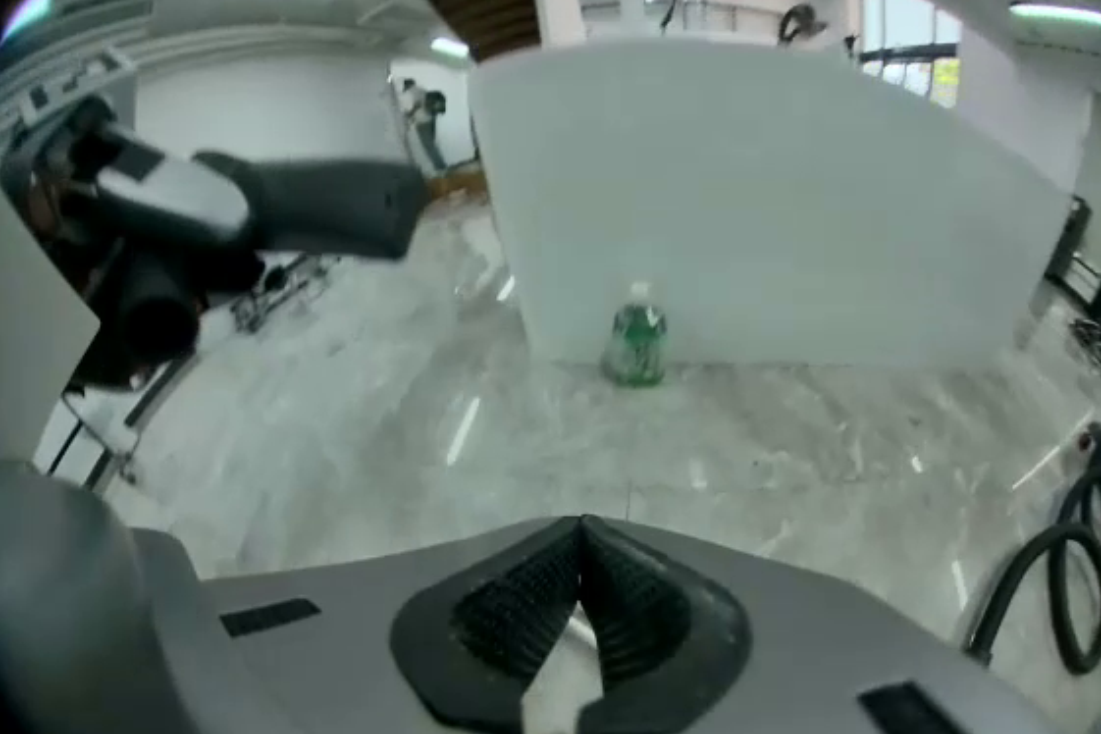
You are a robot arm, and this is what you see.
the green bottle range from camera: 56.3 cm
the green bottle width (real): 9.6 cm
